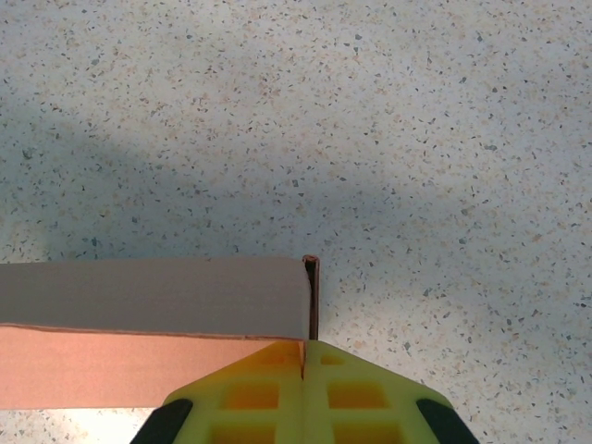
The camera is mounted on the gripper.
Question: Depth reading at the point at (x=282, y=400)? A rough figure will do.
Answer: Roughly 64 mm.

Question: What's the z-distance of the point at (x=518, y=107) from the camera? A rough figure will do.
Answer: Roughly 223 mm.

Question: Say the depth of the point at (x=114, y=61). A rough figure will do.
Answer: Roughly 233 mm.

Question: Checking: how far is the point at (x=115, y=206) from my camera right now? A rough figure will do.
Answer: Roughly 216 mm.

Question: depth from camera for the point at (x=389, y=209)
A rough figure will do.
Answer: Roughly 213 mm.

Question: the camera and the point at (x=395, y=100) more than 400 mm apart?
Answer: No.

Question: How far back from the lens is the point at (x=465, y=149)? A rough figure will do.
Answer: Roughly 219 mm.

